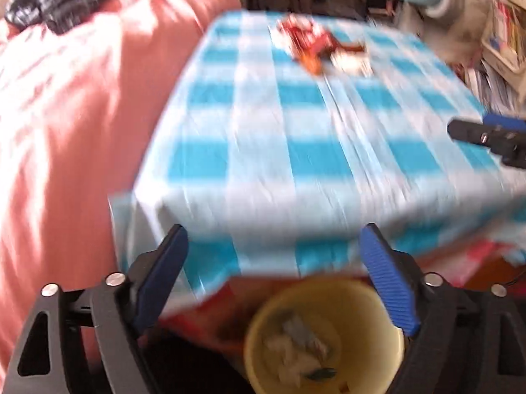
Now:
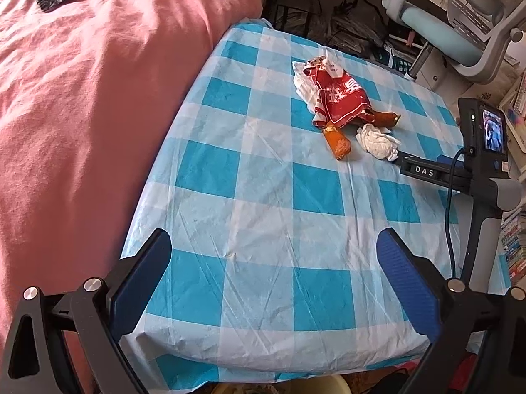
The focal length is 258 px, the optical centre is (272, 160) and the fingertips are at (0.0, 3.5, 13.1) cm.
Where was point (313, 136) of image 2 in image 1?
[293, 69]
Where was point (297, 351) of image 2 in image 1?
[300, 197]
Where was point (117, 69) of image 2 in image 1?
[134, 53]
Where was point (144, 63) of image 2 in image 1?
[153, 47]
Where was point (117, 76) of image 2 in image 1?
[134, 54]
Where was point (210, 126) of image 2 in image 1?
[209, 74]
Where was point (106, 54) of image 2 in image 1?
[123, 44]
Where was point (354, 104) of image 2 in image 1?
[322, 41]
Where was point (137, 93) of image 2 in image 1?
[151, 64]
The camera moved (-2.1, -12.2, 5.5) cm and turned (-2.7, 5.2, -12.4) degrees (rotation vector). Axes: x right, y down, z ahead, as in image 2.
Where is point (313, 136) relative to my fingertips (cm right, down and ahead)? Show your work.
Match in image 1: (293, 69)
Lens distortion: too large to triangulate
Estimated depth ≈ 31.0 cm
Right of the camera = (x - centre x) * depth / focal length = (313 - 272) * 31.0 / 258 = 4.9 cm
Down from the camera = (y - centre y) * depth / focal length = (136 - 160) * 31.0 / 258 = -2.9 cm
Offset = (right, down, depth) - fingertips = (4.9, -2.9, 31.0) - (0.0, 3.5, 13.1) = (4.9, -6.4, 17.9) cm
Between the fingers? no
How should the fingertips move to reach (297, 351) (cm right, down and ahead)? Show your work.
Match in image 1: (300, 197)
Lens distortion: too large to triangulate
Estimated depth ≈ 15.7 cm
Right of the camera ≈ 1.9 cm
Down from the camera ≈ 14.7 cm
Offset = (right, down, depth) - fingertips = (1.9, 14.7, 15.7) - (0.0, 3.5, 13.1) = (1.9, 11.2, 2.6) cm
Between the fingers? no
